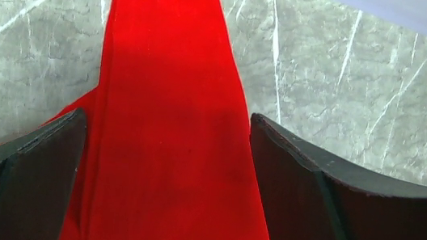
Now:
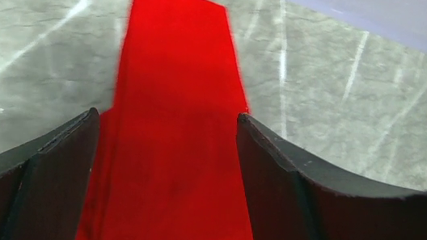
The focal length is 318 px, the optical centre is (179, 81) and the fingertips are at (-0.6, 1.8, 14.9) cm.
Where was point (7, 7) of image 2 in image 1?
out of view
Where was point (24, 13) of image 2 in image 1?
out of view
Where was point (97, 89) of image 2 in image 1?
[82, 67]
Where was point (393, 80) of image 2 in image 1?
[388, 60]
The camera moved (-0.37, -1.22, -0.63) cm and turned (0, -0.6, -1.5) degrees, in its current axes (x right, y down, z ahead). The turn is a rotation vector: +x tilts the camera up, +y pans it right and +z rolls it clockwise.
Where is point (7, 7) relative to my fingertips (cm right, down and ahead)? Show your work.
In image 1: out of view, so can't triangulate
Depth by eye ≈ 14.8 cm
Right of the camera = (x - centre x) × depth / focal length = (7 - 179) × 14.8 / 318 = -8.0 cm
Down from the camera = (y - centre y) × depth / focal length = (7 - 81) × 14.8 / 318 = -3.4 cm
From the fingertips = (right, down, depth) - fingertips = (-8.0, -3.4, 14.8) - (-0.6, 1.8, 14.9) = (-7.4, -5.2, -0.1) cm
Is that point where the fingertips would close? no
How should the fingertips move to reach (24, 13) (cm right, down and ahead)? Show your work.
In image 1: out of view, so can't triangulate
Depth by eye ≈ 15.1 cm
Right of the camera = (x - centre x) × depth / focal length = (24 - 179) × 15.1 / 318 = -7.4 cm
Down from the camera = (y - centre y) × depth / focal length = (13 - 81) × 15.1 / 318 = -3.2 cm
From the fingertips = (right, down, depth) - fingertips = (-7.4, -3.2, 15.1) - (-0.6, 1.8, 14.9) = (-6.8, -5.0, 0.2) cm
Is that point where the fingertips would close? no
